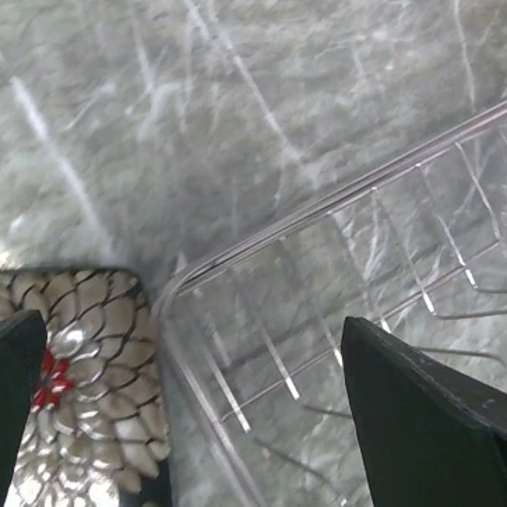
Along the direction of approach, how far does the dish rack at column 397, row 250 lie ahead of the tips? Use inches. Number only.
5.0
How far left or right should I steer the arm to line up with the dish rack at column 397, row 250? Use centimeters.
11.1 right
